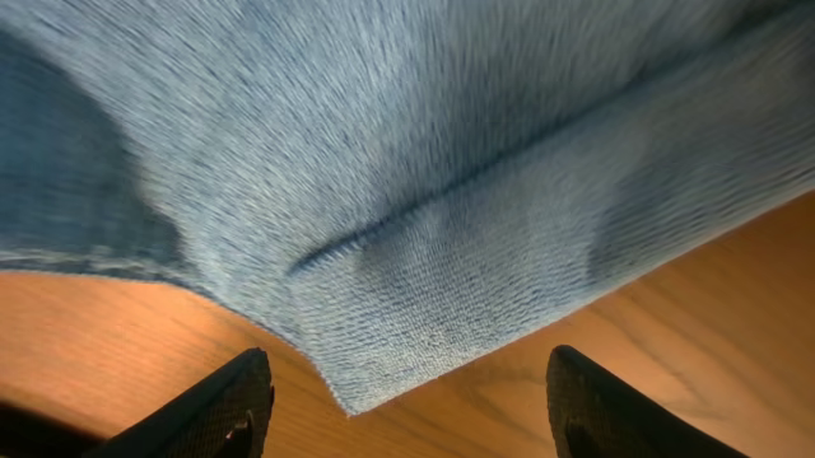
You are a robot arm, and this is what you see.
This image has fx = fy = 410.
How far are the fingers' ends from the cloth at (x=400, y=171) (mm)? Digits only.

59

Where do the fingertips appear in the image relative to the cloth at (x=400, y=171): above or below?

below

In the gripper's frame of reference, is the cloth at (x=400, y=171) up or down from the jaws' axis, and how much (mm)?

35 up

